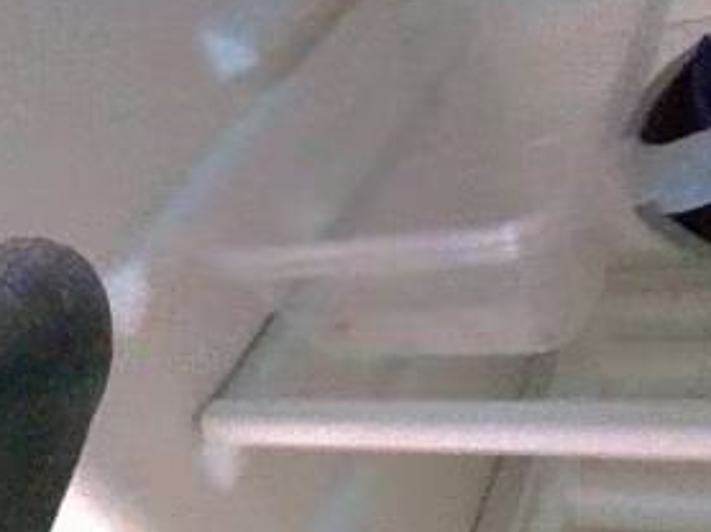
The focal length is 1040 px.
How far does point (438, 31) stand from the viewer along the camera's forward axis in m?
0.402

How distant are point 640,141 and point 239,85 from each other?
0.123 meters

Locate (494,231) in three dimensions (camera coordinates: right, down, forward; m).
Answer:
(0.033, -0.009, 0.245)

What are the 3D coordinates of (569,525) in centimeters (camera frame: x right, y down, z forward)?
(7.9, 9.5, 38.2)

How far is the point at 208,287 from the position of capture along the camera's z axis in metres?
0.297

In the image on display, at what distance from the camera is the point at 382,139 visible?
1.215 feet

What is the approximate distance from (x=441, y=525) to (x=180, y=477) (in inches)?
5.59

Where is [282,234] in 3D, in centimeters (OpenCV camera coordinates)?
(-2.3, -1.1, 32.6)

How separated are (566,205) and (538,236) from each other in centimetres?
1.1

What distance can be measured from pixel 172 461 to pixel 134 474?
0.047 feet

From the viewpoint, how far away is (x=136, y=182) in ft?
0.914

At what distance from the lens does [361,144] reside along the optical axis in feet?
1.186

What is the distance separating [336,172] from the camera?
0.349 m

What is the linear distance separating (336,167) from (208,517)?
0.122 meters

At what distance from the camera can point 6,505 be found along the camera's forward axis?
0.077 meters

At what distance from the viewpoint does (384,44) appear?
37.8 cm

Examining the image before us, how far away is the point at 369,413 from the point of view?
0.843 feet
